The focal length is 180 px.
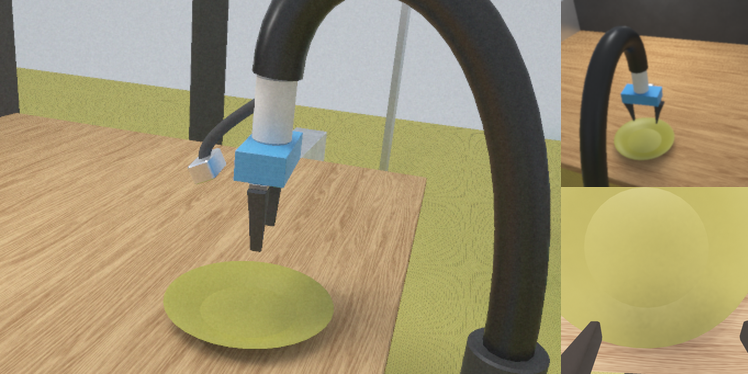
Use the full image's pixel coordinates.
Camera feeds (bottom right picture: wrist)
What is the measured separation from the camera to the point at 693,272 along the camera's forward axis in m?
0.18

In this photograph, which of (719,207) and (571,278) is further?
(571,278)

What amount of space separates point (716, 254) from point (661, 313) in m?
0.09

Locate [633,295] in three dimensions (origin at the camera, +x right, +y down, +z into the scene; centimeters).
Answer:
(-2.2, 1.6, 19.2)

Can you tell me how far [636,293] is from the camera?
0.628 feet

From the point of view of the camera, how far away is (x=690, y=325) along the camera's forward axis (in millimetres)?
198

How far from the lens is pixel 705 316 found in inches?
7.58

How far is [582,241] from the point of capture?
16.6 cm

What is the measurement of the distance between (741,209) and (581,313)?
7.04 inches

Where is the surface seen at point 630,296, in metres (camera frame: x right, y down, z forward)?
(-0.026, 0.017, 0.193)

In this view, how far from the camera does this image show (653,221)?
16.0 centimetres

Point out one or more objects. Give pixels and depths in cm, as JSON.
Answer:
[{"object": "plate", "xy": [647, 258], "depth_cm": 17.5}]

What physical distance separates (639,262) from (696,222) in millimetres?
65

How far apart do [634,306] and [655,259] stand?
0.196ft

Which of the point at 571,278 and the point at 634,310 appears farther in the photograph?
the point at 634,310

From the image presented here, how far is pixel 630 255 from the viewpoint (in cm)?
17.3

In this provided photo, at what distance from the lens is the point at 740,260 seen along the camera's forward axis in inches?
6.54

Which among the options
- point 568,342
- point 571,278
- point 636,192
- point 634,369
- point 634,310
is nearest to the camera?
point 636,192
